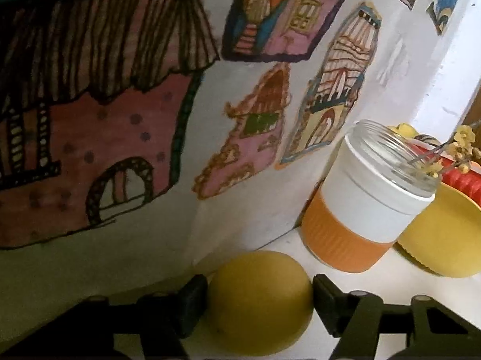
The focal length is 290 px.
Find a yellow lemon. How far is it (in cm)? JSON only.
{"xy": [260, 309], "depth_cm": 12.6}
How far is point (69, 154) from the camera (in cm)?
6.5
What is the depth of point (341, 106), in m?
0.175
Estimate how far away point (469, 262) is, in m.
0.241
